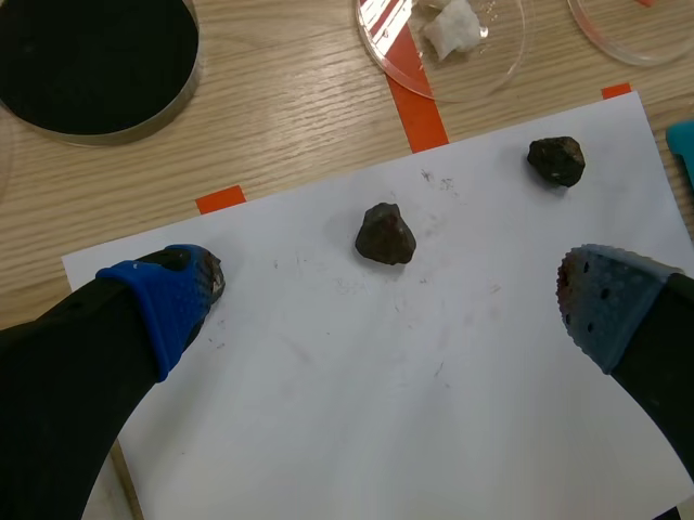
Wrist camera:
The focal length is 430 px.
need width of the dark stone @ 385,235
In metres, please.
0.025 metres or so.
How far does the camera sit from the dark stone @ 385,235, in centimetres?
Approximately 17.9 centimetres.
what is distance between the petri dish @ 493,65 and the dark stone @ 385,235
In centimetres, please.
Roughly 11.5 centimetres.
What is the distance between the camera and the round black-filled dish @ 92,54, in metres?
It's roughly 0.177 metres from the lens.
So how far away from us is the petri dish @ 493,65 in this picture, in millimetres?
The depth is 218 millimetres.
